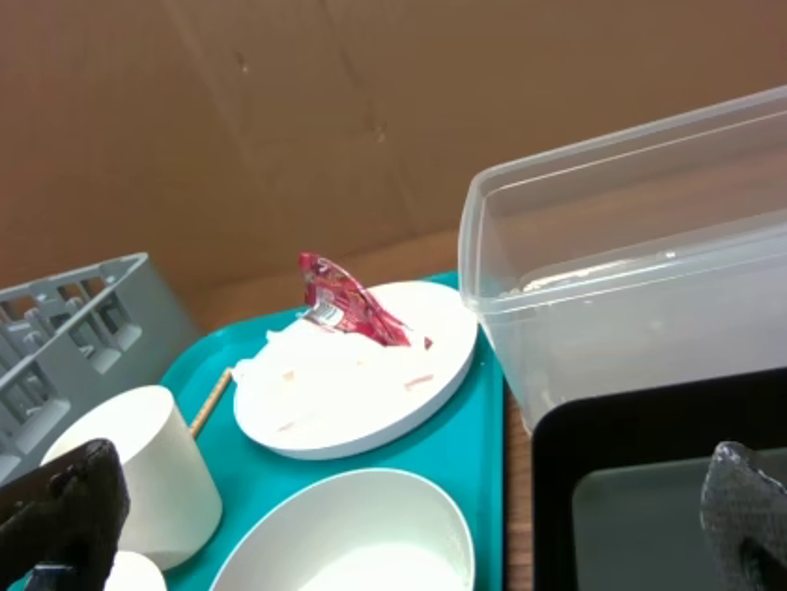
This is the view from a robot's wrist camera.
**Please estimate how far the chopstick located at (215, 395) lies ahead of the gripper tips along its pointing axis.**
32.4 cm

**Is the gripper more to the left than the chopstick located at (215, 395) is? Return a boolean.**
False

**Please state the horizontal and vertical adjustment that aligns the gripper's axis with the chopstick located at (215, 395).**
Left 16.0 cm / down 23.7 cm

